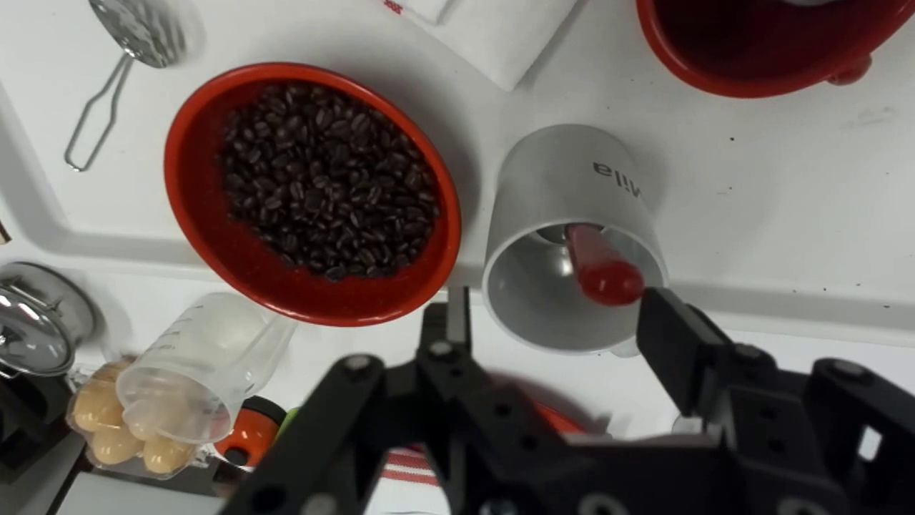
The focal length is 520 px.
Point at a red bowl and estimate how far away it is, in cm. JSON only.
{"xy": [354, 302], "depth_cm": 33.3}
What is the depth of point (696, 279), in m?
0.336
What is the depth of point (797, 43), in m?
0.203
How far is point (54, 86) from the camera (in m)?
0.323
